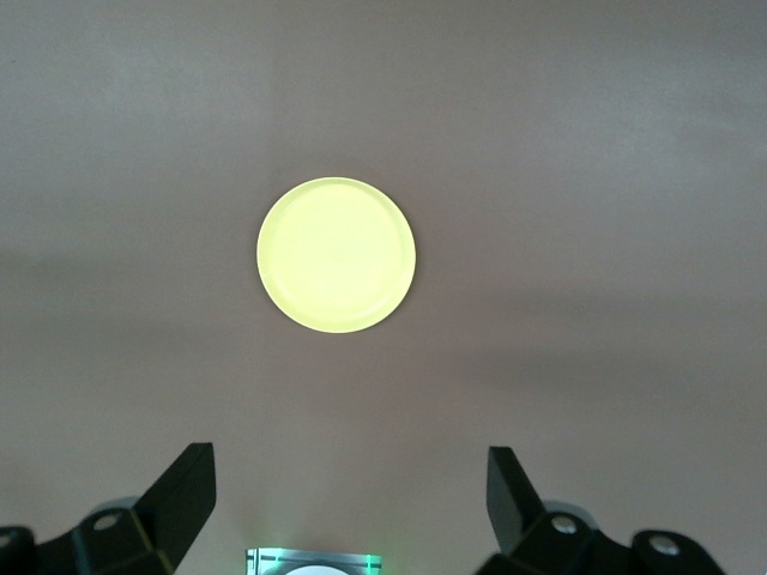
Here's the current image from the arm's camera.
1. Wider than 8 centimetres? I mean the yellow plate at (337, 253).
Yes.
